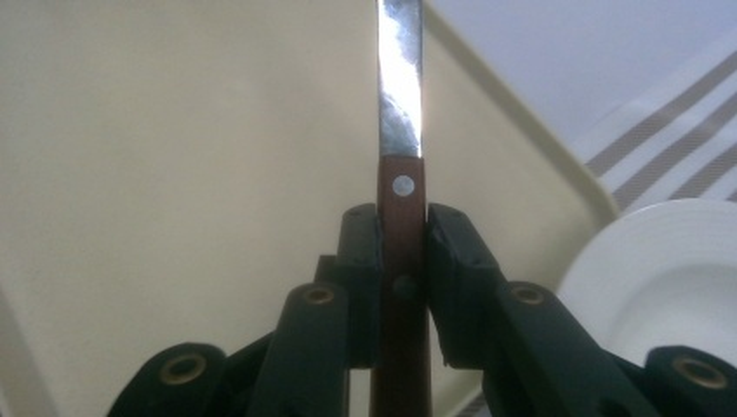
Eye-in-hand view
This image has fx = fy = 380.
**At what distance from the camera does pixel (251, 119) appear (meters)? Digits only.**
0.201

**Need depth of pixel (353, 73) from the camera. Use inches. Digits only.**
8.7

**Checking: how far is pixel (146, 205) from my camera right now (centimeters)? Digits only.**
17.7

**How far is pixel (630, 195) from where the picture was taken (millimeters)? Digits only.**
224

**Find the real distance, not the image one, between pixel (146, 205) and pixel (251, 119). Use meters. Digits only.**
0.067

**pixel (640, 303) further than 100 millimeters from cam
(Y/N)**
Y

